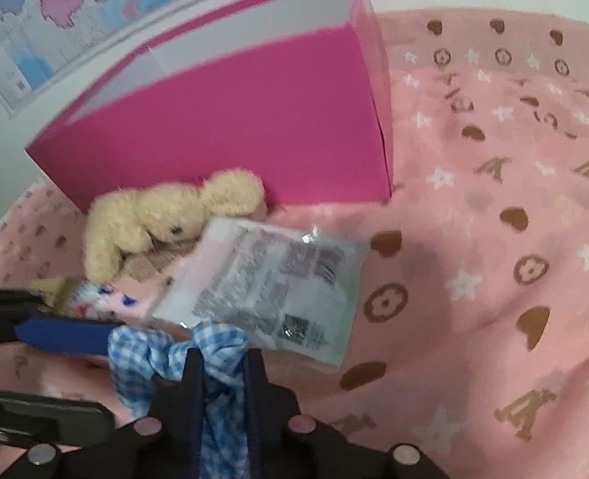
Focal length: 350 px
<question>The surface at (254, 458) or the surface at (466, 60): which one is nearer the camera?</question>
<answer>surface at (254, 458)</answer>
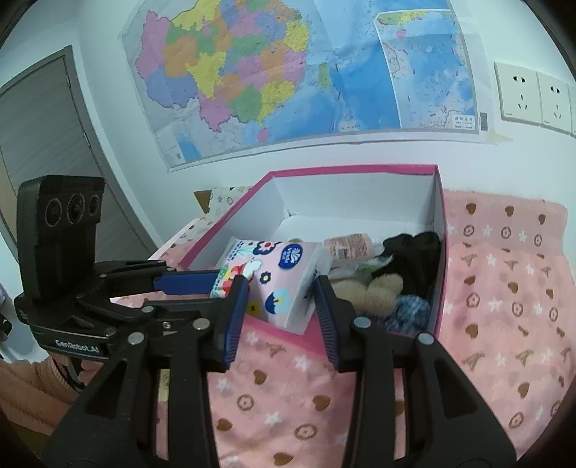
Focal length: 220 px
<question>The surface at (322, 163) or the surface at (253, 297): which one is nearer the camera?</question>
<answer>surface at (253, 297)</answer>
